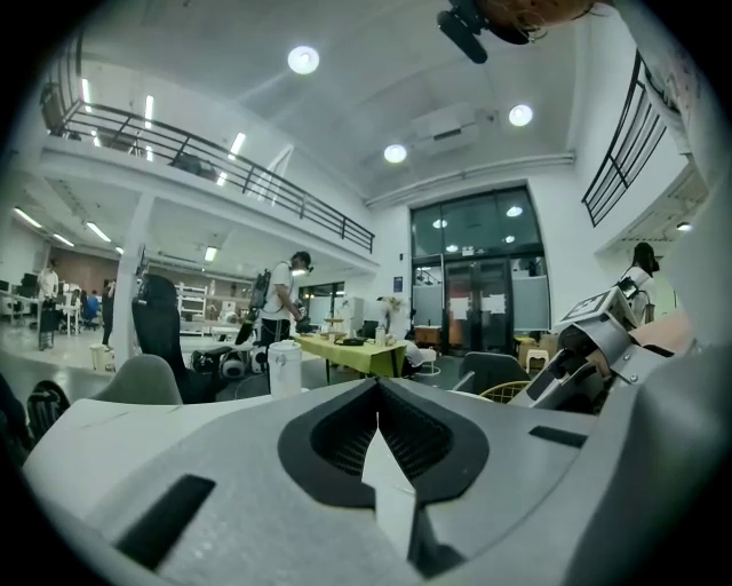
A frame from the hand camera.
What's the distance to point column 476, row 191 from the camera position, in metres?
approximately 4.135 m

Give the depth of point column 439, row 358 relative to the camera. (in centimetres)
approximately 401.0 cm

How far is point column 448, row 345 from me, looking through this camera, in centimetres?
approximately 434.2 cm

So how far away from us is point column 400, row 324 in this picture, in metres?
approximately 4.573 m

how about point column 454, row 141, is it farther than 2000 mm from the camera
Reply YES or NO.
YES

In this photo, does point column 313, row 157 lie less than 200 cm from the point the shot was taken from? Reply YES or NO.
NO

